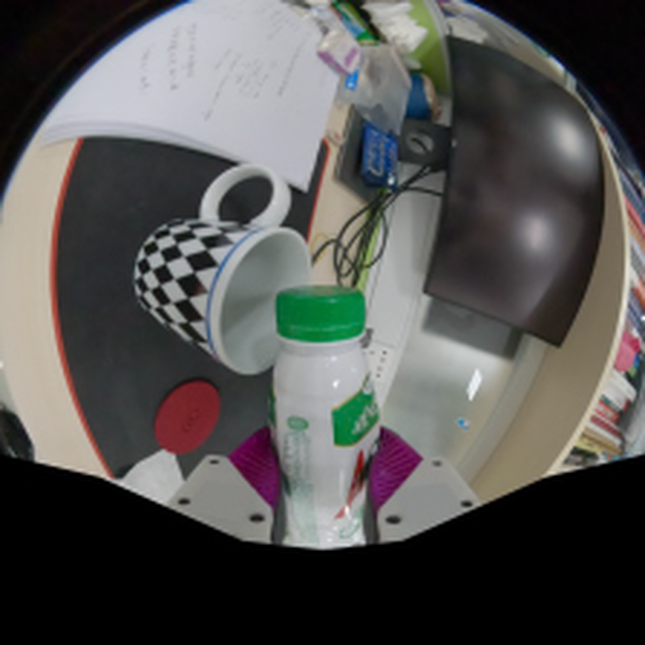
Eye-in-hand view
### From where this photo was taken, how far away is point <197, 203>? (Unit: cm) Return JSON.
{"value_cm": 15.1}

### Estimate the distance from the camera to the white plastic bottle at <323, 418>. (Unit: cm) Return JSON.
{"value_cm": 9.3}

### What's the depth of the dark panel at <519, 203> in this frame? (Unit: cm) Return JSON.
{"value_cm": 27.0}

